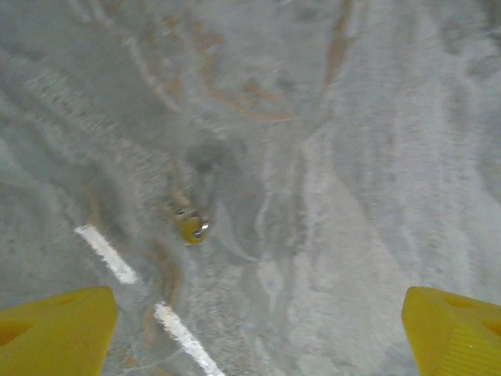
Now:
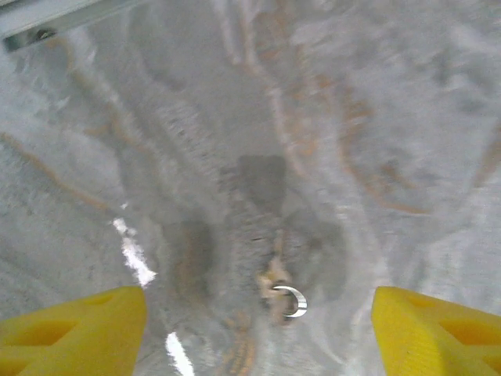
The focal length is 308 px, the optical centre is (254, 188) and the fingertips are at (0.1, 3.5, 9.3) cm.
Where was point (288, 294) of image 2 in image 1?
[193, 216]
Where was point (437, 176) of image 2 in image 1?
[293, 82]
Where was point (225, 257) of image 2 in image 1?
[129, 199]
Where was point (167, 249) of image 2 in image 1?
[76, 206]
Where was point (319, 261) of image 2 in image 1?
[213, 180]
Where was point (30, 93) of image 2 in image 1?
out of view
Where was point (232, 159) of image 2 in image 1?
[109, 111]
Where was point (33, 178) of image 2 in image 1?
out of view
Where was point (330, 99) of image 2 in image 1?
[182, 36]
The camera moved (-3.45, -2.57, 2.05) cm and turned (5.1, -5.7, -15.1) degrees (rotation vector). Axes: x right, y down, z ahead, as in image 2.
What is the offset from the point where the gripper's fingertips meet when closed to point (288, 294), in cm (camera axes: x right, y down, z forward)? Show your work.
Match in image 1: (193, 216)
Lens distortion: small
Corrected for the turn = (193, 216) rotated by (-5.1, 5.7, 15.1) degrees = (215, 230)
Shift in x = 215 − 288 = -73 px
Pixels from centre = 215 − 254 = -39 px
Depth = (focal length × move right − pixels from centre × move ahead) ÷ shift = (308 × (-3.45) − (-39) × 2.05) ÷ (-73) = (-1062.6 − (-79.95)) ÷ (-73) = -982.65 ÷ (-73) = 13.5 cm
Right of the camera = (x − centre x) × depth ÷ focal length = (288 − 254) × 13.5 ÷ 308 = 1.5 cm
Down from the camera = (y − centre y) × depth ÷ focal length = (294 − 188) × 13.5 ÷ 308 = 4.6 cm
From the fingertips = (right, down, depth) − fingertips = (1.5, 4.6, 13.5) − (0.1, 3.5, 9.3) = (1.4, 1.1, 4.2) cm
Is that point where the fingertips would close? no
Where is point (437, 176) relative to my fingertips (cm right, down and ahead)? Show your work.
Match in image 1: (293, 82)
Lens distortion: small
Corrected for the turn = (293, 82) rotated by (-5.1, 5.7, 15.1) degrees = (346, 127)
Shift in x = 346 − 437 = -91 px
Pixels from centre = 346 − 254 = 92 px
Depth = (focal length × move right − pixels from centre × move ahead) ÷ shift = (308 × (-3.45) − 92 × 2.05) ÷ (-91) = (-1062.6 − 188.6) ÷ (-91) = -1251.2 ÷ (-91) = 13.7 cm
Right of the camera = (x − centre x) × depth ÷ focal length = (437 − 254) × 13.7 ÷ 308 = 8.1 cm
Down from the camera = (y − centre y) × depth ÷ focal length = (176 − 188) × 13.7 ÷ 308 = -0.5 cm
From the fingertips = (right, down, depth) − fingertips = (8.1, -0.5, 13.7) − (0.1, 3.5, 9.3) = (8.0, -4.0, 4.4) cm
Is that point where the fingertips would close? no
